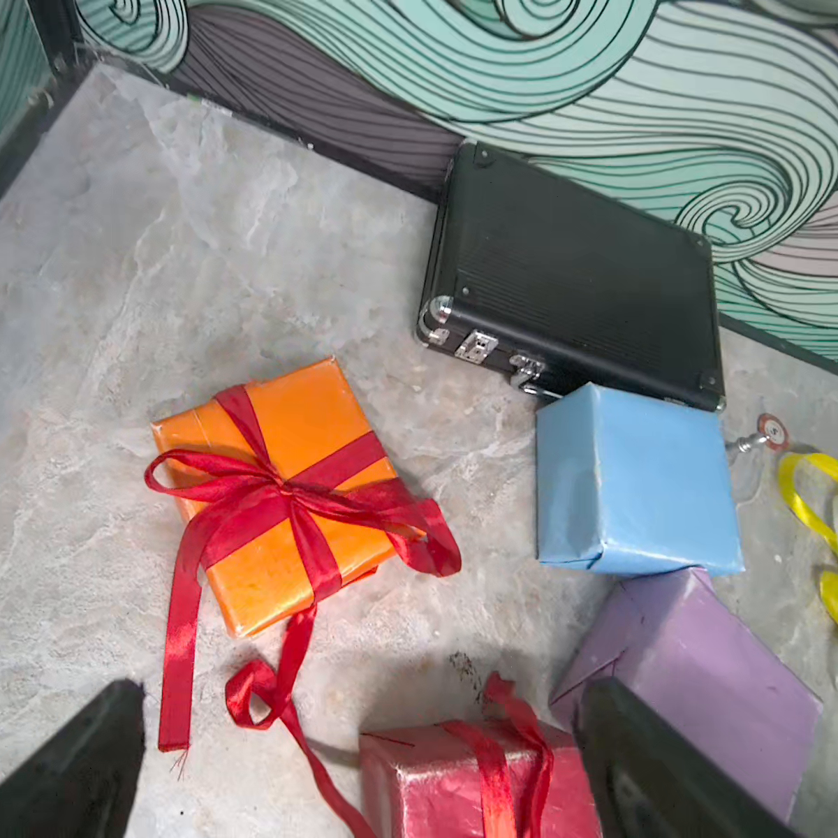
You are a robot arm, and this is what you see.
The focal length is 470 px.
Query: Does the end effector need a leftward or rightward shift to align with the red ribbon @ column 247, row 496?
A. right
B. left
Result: B
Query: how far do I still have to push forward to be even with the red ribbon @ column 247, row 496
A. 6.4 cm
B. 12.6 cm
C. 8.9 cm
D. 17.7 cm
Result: D
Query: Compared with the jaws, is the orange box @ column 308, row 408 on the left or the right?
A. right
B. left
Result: B
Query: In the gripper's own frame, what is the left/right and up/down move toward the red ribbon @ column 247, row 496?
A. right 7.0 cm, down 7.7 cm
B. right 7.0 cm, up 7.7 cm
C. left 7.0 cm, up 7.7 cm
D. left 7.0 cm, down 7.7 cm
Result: D
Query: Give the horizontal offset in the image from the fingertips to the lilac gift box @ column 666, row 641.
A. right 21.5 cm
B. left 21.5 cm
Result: A
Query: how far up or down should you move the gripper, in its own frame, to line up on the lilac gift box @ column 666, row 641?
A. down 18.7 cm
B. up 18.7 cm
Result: A
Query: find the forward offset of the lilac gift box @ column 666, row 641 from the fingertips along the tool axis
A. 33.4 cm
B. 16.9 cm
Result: B
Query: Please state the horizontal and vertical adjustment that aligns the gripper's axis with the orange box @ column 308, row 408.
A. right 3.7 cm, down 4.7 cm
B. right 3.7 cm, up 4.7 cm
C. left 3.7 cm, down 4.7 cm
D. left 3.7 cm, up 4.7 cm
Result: C
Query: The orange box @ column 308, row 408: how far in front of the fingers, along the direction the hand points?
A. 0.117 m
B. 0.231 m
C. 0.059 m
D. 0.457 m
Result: B
